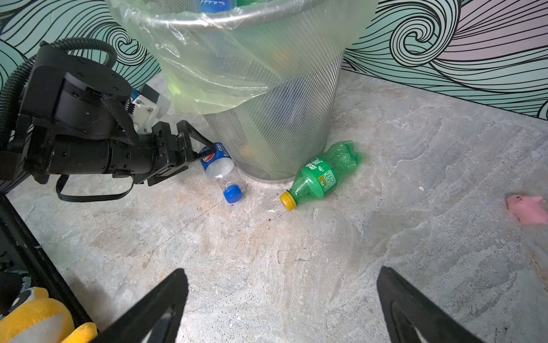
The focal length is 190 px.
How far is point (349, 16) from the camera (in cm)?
16.7
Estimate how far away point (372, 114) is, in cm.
44.5
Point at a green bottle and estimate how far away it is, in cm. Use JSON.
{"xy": [330, 168], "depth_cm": 32.0}
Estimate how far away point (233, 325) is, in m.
0.280
